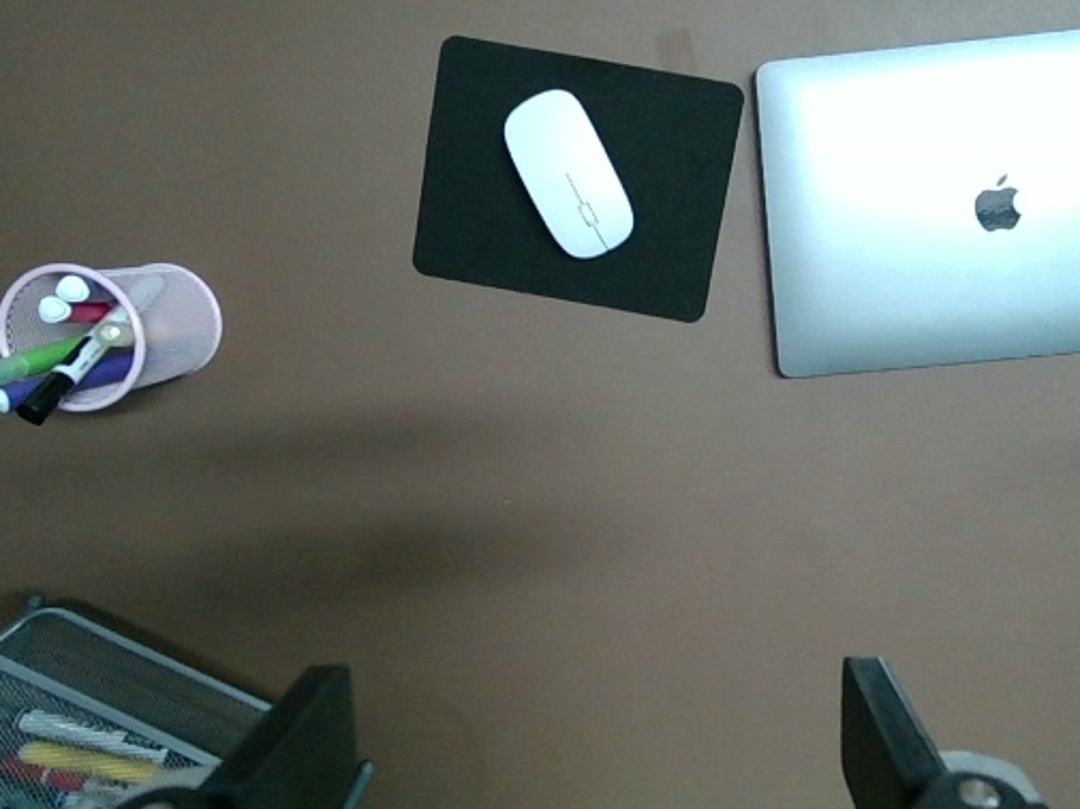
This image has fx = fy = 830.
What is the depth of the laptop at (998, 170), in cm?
54.6
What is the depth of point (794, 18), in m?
0.540
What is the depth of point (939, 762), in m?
0.116
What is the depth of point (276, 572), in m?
0.613
